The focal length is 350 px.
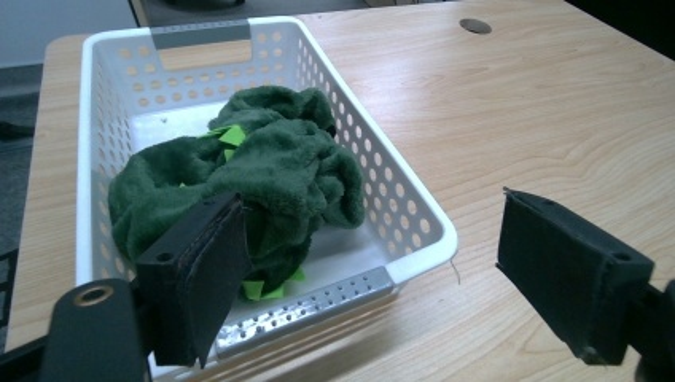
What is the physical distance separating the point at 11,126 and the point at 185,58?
101.4 cm

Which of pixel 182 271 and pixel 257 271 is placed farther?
pixel 257 271

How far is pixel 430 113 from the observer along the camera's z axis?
0.367 m

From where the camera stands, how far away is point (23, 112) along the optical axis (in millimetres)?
1108

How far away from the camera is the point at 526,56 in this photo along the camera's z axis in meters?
0.472

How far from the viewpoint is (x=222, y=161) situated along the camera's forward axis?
21.8 centimetres

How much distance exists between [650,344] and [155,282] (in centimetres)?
9.0

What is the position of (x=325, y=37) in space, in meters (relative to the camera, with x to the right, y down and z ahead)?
(-0.016, -0.200, 0.448)

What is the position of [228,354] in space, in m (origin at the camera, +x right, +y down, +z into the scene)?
(-0.044, 0.066, 0.139)

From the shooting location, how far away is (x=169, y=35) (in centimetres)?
27.9

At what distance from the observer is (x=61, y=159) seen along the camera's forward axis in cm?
27.7

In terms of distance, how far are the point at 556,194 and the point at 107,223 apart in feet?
1.130

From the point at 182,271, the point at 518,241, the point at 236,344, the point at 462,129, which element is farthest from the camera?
the point at 462,129

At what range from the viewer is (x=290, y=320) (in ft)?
0.471

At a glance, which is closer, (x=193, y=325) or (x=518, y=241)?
(x=193, y=325)

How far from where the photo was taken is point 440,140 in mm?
340

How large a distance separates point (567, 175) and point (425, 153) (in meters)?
0.138

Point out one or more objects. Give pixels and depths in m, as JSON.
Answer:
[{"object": "white basket", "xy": [414, 215], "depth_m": 0.204}, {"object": "green towel", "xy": [255, 171], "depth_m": 0.168}]
